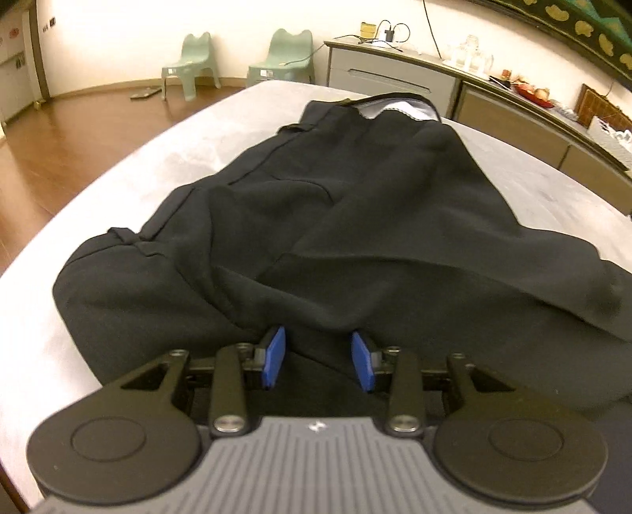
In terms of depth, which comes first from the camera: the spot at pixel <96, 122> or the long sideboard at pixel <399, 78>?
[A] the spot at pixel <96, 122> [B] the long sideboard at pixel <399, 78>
B
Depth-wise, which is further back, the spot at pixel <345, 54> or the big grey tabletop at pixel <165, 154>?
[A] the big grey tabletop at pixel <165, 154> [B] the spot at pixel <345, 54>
B
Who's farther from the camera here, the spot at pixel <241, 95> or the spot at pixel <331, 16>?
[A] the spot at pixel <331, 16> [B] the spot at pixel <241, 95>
A
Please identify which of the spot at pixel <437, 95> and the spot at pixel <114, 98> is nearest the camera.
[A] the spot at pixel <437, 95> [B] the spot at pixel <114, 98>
A
